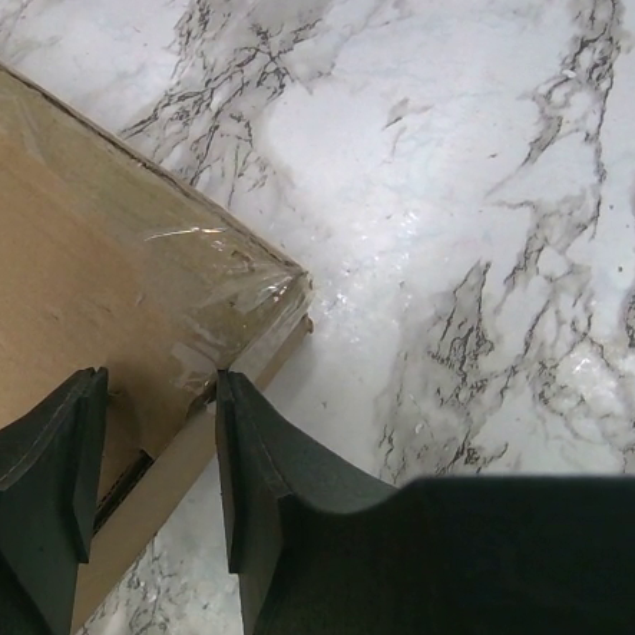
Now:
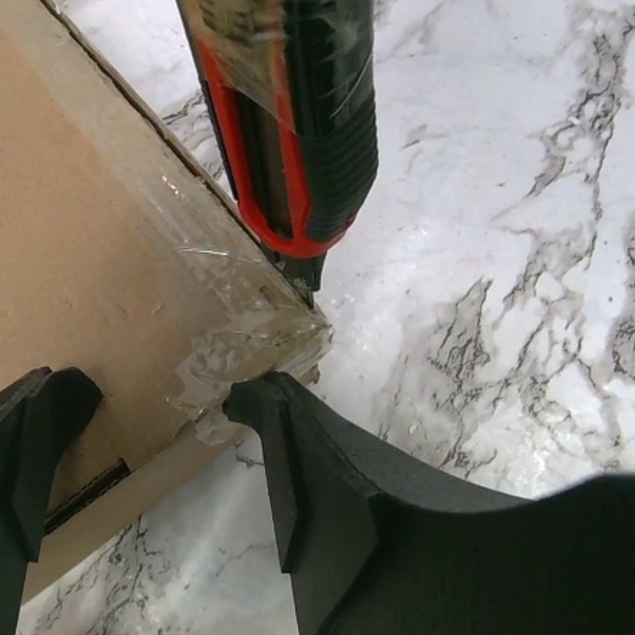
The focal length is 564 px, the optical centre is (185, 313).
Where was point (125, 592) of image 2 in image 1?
[146, 616]
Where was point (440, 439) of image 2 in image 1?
[448, 436]
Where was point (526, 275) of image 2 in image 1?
[527, 253]
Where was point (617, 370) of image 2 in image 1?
[631, 346]
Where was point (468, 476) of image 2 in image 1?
[477, 472]
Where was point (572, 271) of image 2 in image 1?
[577, 242]
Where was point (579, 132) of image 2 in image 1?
[576, 86]
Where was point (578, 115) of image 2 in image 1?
[573, 67]
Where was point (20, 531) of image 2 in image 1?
on the gripper
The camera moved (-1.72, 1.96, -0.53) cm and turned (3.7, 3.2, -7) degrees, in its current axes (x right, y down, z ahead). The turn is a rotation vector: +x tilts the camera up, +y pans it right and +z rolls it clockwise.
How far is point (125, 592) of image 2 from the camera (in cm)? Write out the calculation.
Match in image 1: (146, 616)
Lens distortion: small
Without the rotation = (146, 616) rotated by (-3.7, -3.2, 7) degrees = (71, 658)
Disparity in y = 658 - 592 = 66 px
Pixels from centre = 658 - 313 = 345 px
Depth = (focal length × move down - pixels from centre × move ahead) / disparity = (564 × 1.96 - 345 × (-0.53)) / 66 = (1105.44 - (-182.85)) / 66 = 1288.29 / 66 = 19.5 cm
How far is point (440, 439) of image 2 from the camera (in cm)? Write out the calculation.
Match in image 1: (448, 436)
Lens distortion: small
Without the rotation = (448, 436) rotated by (-3.7, -3.2, 7) degrees = (396, 501)
Disparity in y = 501 - 439 = 62 px
Pixels from centre = 501 - 313 = 188 px
Depth = (focal length × move down - pixels from centre × move ahead) / disparity = (564 × 1.96 - 188 × (-0.53)) / 62 = (1105.44 - (-99.64)) / 62 = 1205.08 / 62 = 19.4 cm
